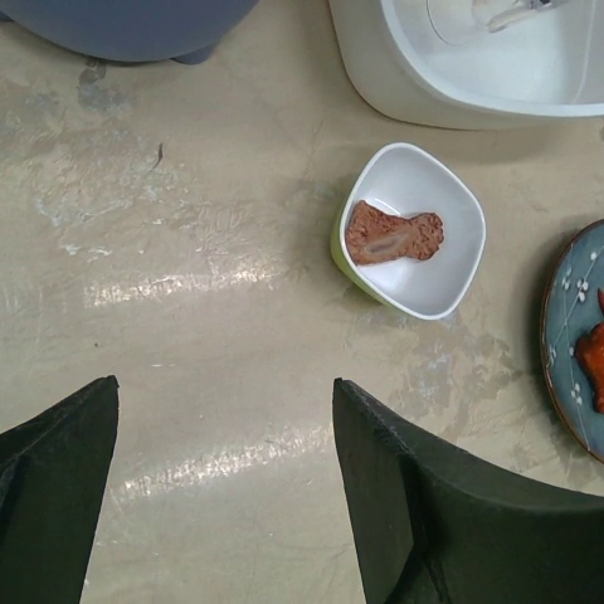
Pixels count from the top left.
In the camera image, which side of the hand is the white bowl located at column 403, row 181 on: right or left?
right
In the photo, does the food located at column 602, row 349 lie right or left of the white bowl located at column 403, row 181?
right
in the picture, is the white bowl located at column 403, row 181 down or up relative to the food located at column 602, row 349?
up
